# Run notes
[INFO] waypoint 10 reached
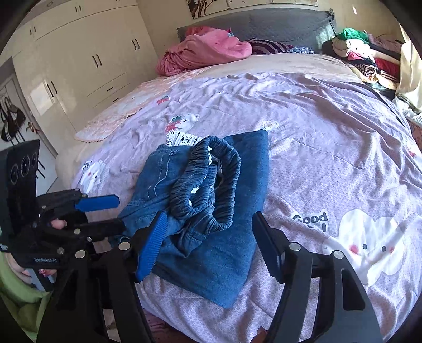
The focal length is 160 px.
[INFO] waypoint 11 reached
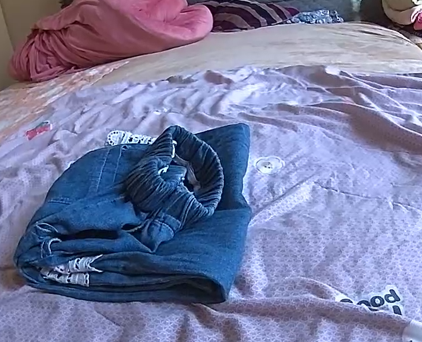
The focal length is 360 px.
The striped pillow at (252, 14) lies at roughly 1671 mm from the camera.
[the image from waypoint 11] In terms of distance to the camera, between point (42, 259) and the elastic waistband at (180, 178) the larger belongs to the elastic waistband at (180, 178).
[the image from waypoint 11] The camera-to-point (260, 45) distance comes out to 1172 mm.
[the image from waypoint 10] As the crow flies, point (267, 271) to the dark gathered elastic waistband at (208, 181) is 112 mm.
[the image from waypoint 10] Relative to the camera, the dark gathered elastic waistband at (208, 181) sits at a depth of 170 mm.
